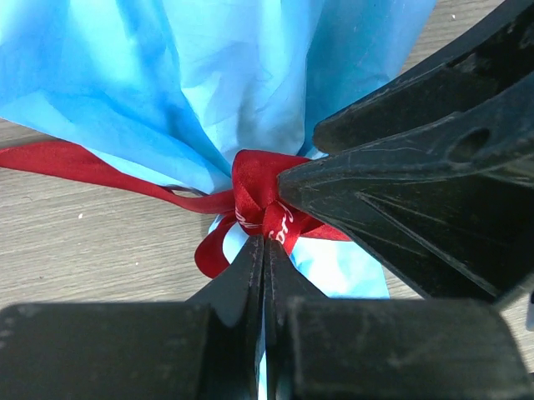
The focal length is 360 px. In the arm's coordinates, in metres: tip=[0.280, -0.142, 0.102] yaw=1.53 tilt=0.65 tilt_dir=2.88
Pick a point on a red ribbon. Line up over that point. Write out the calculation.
Red ribbon: pixel (249, 204)
Going straight down, the gripper lands at: (241, 197)
Offset right in the picture ≈ -0.004 m
Offset up in the picture ≈ 0.018 m
Picture right, in the arm's axes = (cos(yaw), sin(yaw)) = (cos(1.53), sin(1.53)) = (0.041, 0.999)
Picture up, in the arm's axes = (-sin(yaw), cos(yaw)) = (-0.999, 0.041)
Move = offset right × picture right + offset up × picture up = -0.004 × (0.041, 0.999) + 0.018 × (-0.999, 0.041) = (-0.018, -0.003) m
Goal = tip + move = (0.280, -0.142) + (-0.018, -0.003) = (0.262, -0.145) m
Length of the move = √((-0.018)² + (-0.003)²) = 0.018 m
Already lined up (within 0.02 m)? 0.018 < 0.02, so yes
